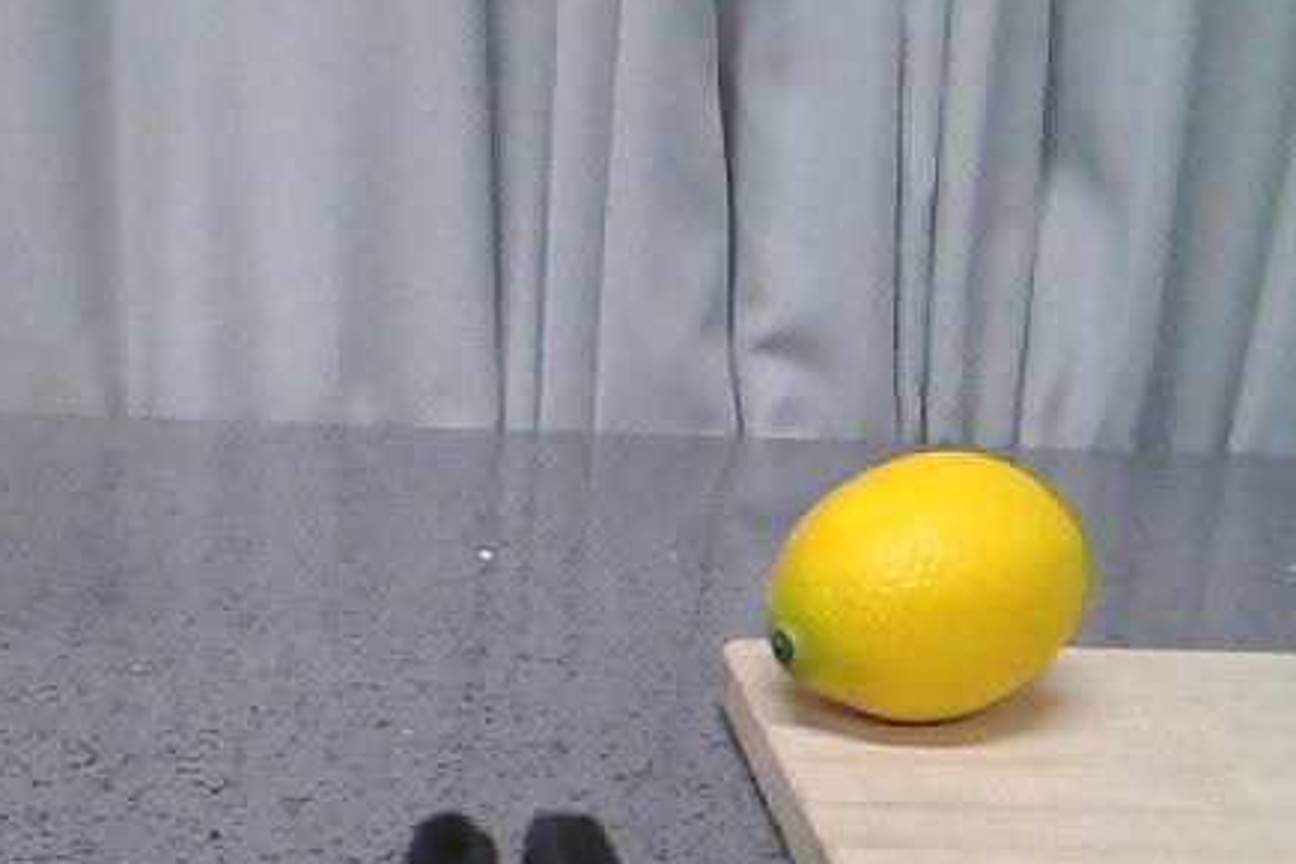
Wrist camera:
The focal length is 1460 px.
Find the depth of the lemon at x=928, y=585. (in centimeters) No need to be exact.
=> 35
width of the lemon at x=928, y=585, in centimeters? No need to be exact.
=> 8
